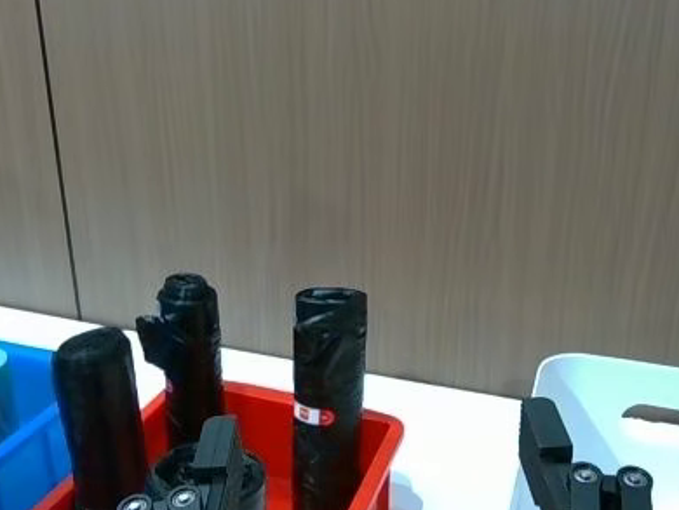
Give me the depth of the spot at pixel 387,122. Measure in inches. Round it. approx. 23 in
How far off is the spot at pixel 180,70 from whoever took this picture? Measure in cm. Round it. approx. 63 cm
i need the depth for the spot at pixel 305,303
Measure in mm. approx. 429 mm
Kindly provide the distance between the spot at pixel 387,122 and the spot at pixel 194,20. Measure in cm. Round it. approx. 20 cm
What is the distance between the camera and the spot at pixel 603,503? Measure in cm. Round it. approx. 14 cm
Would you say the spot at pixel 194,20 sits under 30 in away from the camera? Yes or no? yes
